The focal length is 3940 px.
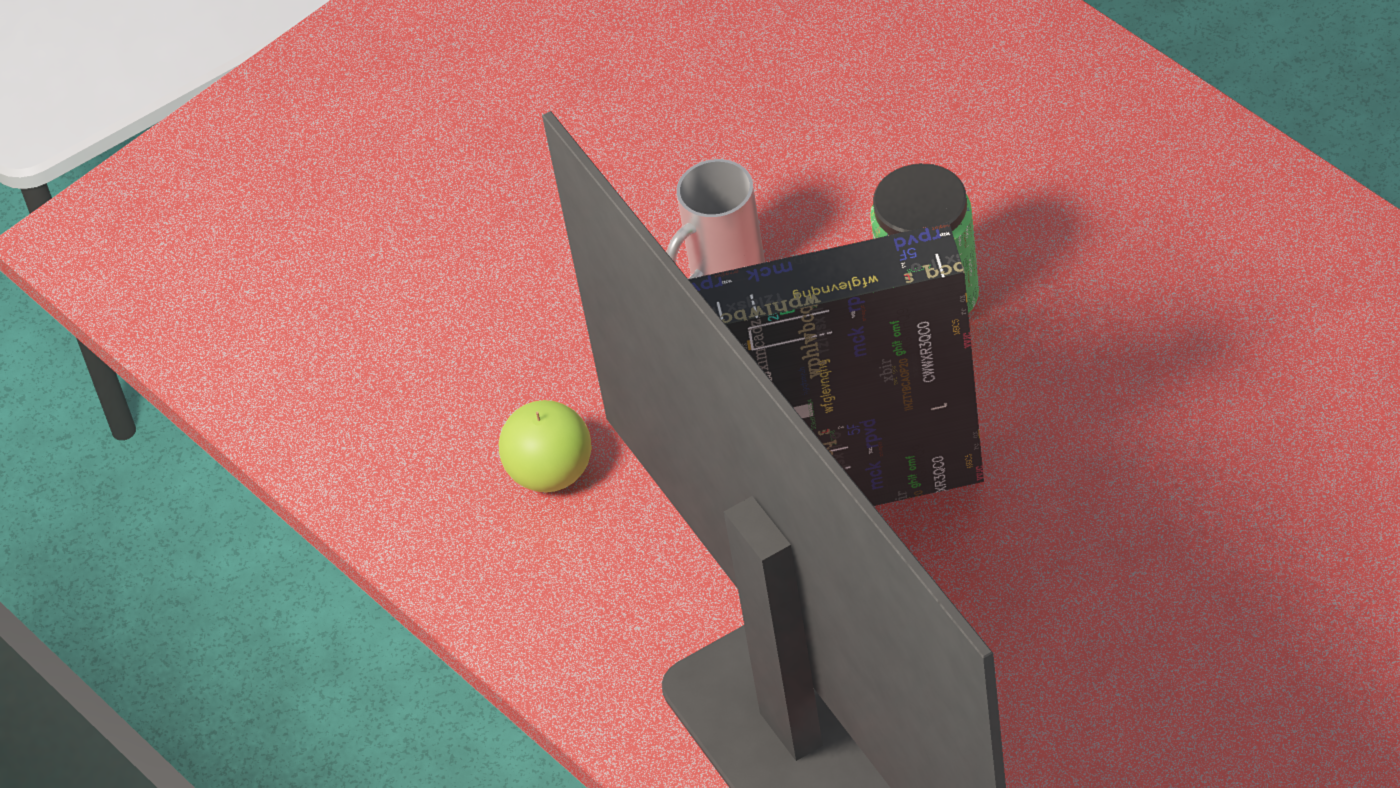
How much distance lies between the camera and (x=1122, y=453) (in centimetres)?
326.5

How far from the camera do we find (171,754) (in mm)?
4173

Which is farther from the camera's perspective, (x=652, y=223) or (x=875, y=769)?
(x=652, y=223)

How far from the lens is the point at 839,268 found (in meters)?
3.07

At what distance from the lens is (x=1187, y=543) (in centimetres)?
320.1

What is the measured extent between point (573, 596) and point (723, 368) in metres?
0.46

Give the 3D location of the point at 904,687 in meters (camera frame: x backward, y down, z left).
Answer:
(-2.811, 0.210, -0.146)

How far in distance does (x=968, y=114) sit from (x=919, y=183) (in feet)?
0.78

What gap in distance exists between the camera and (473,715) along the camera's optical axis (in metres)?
4.16

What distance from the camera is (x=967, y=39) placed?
11.729 ft

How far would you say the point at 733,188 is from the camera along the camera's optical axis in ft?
11.13

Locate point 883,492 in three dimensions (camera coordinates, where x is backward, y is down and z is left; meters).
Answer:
(-3.247, 0.081, -0.151)

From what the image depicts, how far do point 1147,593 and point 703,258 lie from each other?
0.50 metres

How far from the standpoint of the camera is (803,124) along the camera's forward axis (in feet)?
11.59

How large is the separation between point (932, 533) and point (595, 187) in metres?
0.50

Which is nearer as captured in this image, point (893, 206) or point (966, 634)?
point (966, 634)

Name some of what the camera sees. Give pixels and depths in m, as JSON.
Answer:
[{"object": "box", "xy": [868, 355], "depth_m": 3.107}, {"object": "mug", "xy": [717, 218], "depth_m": 3.333}]

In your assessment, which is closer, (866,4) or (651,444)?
(651,444)
